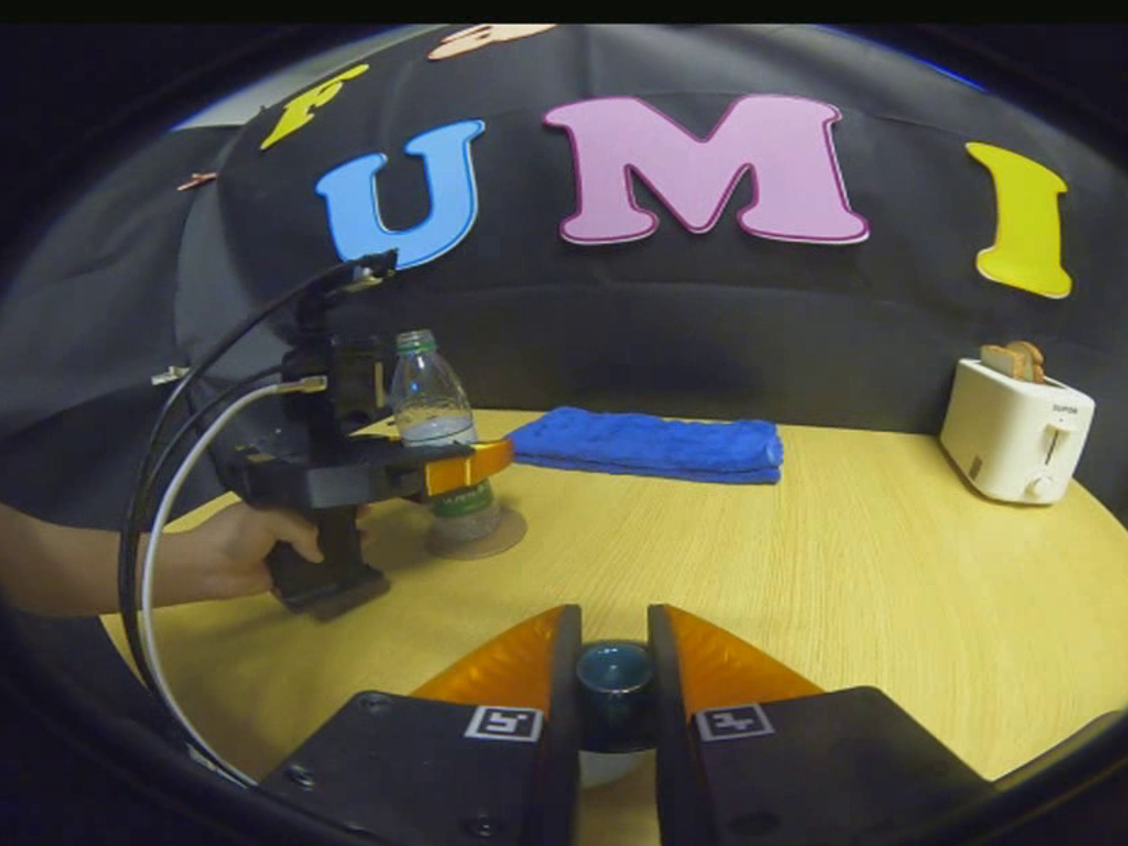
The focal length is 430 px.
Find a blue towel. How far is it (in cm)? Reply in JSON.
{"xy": [575, 440], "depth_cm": 57.9}
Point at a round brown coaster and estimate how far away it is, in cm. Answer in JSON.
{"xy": [484, 547], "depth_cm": 39.5}
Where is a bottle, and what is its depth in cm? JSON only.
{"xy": [429, 403], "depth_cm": 30.2}
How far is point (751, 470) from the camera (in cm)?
48.1
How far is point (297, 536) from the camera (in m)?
0.208
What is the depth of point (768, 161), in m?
0.406
